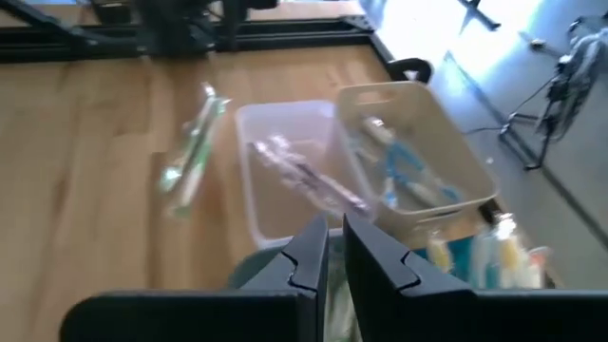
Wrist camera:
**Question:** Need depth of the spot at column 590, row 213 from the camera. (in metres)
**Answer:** Its depth is about 1.502 metres.

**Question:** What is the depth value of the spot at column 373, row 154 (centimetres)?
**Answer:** That's 42.2 centimetres.

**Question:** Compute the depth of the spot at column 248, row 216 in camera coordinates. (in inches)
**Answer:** It's 14.3 inches away.

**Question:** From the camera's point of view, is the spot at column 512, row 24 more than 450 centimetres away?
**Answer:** No

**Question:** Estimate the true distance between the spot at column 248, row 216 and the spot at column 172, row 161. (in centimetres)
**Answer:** The distance is about 13.1 centimetres.

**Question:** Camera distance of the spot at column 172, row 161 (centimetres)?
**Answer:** That's 40.1 centimetres.

